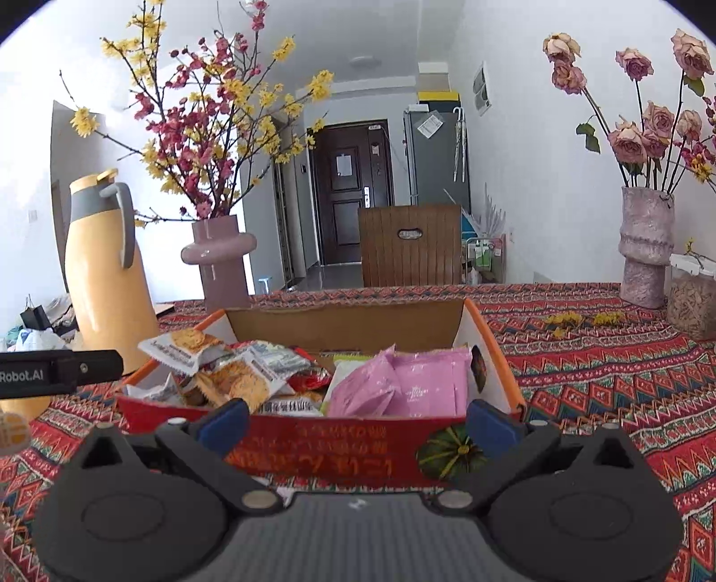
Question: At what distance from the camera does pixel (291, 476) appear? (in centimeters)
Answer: 23.1cm

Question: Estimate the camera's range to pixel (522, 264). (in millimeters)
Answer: 1644mm

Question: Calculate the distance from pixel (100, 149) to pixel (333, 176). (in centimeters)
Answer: 325.2cm

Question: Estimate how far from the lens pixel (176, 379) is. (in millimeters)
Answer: 237mm

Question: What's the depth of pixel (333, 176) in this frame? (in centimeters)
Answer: 453.6cm

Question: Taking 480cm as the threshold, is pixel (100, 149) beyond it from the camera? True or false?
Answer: False

